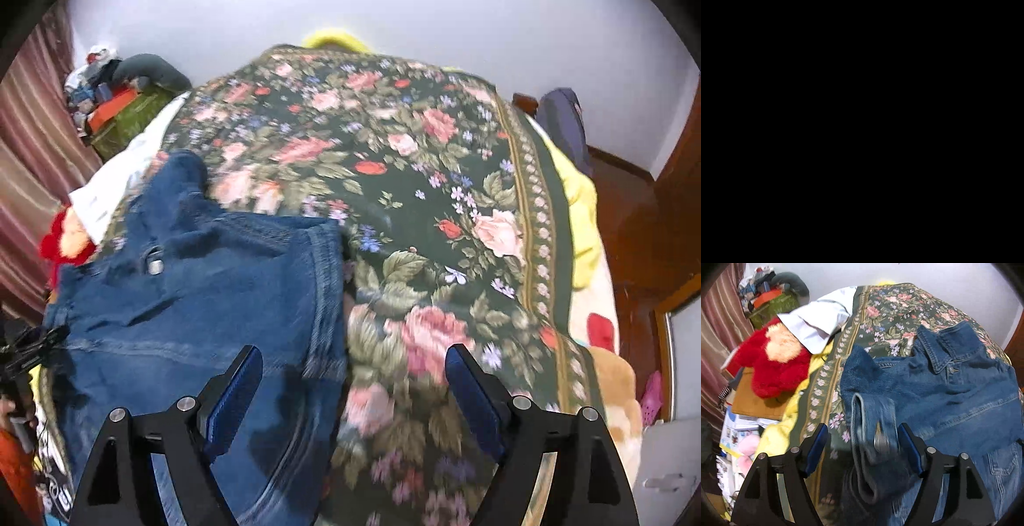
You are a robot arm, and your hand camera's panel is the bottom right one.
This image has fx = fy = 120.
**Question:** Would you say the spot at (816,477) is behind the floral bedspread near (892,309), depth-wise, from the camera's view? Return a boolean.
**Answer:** False

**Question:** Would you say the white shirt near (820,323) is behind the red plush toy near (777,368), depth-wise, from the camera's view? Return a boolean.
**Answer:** True

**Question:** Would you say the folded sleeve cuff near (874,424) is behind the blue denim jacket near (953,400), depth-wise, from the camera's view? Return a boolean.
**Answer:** False

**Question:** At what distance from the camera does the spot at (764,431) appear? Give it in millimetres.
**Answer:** 156 mm.

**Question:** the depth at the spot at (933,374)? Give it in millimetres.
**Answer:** 208 mm.

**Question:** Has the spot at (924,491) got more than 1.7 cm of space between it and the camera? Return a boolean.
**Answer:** True

